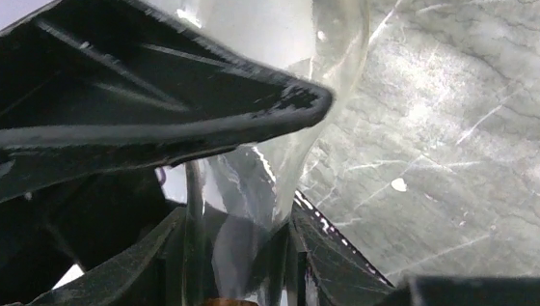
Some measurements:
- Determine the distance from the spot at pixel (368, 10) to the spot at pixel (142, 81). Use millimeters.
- roughly 175 millimeters
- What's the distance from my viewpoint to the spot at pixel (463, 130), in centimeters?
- roughly 21.8 centimeters
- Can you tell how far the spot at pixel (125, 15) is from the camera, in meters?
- roughly 0.122 meters
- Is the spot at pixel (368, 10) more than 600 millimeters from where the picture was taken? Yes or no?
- no
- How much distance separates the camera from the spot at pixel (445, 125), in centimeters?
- roughly 22.6 centimeters
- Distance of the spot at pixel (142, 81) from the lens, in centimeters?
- roughly 11.0 centimeters
